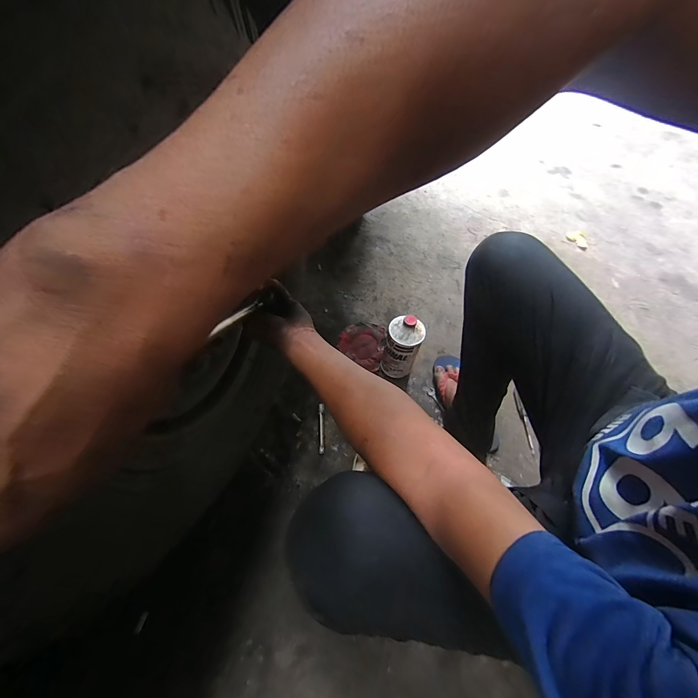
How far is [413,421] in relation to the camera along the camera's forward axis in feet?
1.064

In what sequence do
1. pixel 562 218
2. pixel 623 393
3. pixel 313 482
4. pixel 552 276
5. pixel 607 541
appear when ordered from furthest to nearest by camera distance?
pixel 562 218 > pixel 313 482 > pixel 552 276 > pixel 623 393 > pixel 607 541

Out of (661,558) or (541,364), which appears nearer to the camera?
(661,558)

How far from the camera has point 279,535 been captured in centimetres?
66.3

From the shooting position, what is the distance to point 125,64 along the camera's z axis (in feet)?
0.719

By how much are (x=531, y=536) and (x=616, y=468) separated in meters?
0.147

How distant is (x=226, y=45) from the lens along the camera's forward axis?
0.311 m

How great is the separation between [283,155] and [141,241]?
5.2 centimetres

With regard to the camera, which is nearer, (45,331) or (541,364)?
(45,331)

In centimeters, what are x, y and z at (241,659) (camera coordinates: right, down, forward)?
(-18.8, 54.1, 54.7)

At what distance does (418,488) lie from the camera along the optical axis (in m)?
0.275

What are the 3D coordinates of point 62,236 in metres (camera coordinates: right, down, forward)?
(-0.083, -0.032, 0.090)

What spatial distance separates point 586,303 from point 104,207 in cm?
56.2

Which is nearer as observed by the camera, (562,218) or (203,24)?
(203,24)

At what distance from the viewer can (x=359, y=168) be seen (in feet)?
0.383

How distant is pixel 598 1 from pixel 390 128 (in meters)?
0.082

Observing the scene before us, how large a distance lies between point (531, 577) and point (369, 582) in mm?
118

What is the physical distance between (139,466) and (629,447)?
1.702 ft

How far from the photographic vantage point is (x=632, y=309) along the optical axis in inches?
40.37

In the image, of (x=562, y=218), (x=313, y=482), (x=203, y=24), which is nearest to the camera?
(x=203, y=24)

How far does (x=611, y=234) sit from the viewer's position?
1.217m

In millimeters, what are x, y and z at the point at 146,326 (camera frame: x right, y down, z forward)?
(-69, -8, 107)

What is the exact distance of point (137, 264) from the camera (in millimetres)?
98
